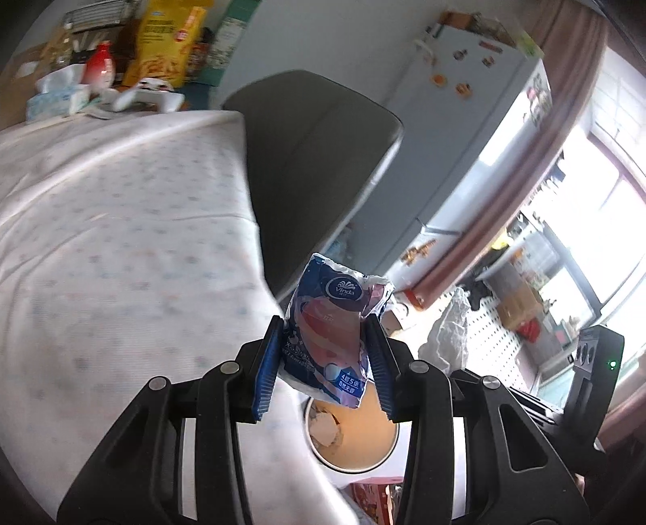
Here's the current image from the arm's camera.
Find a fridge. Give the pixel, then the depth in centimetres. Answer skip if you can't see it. x=477, y=141, 66.9 centimeters
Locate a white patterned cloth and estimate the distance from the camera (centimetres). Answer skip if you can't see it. x=121, y=250, 15.5 centimeters
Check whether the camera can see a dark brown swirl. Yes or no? no
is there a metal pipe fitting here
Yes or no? no
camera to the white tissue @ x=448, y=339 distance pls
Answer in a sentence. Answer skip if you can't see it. I'd say 19.0 centimeters.
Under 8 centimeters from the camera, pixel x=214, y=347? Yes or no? no
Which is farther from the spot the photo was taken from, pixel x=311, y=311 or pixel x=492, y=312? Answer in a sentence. I think pixel x=492, y=312.
